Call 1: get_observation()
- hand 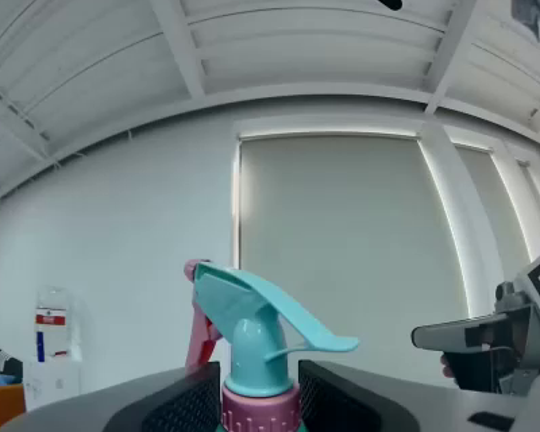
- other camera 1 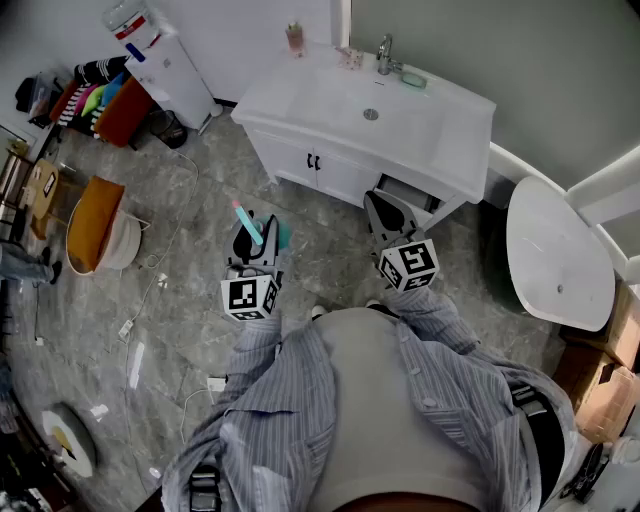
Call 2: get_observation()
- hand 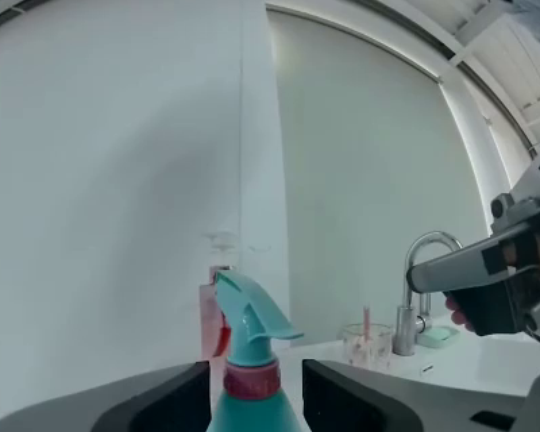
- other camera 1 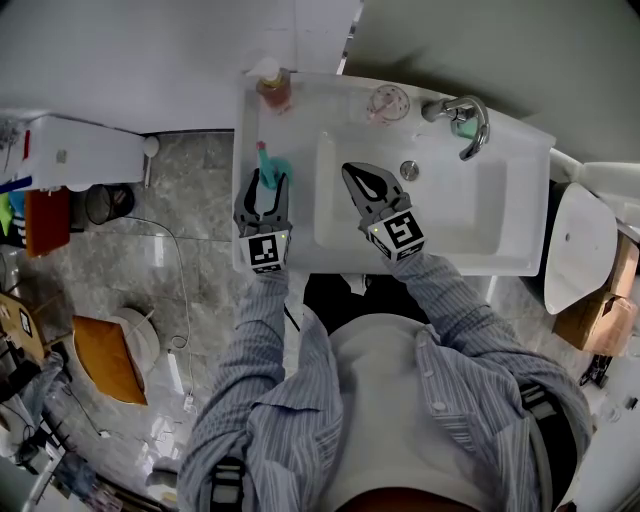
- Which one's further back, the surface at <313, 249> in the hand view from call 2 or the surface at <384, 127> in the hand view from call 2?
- the surface at <384, 127> in the hand view from call 2
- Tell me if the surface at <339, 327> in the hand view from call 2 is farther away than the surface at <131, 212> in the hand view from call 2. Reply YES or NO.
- YES
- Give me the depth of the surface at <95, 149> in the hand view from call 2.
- 0.37 m
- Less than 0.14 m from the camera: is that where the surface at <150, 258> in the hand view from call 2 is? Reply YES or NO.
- NO
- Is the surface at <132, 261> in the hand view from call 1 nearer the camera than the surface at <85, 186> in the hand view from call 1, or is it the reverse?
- the surface at <132, 261> in the hand view from call 1
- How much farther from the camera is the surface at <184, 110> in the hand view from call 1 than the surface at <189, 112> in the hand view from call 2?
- 1.08 m
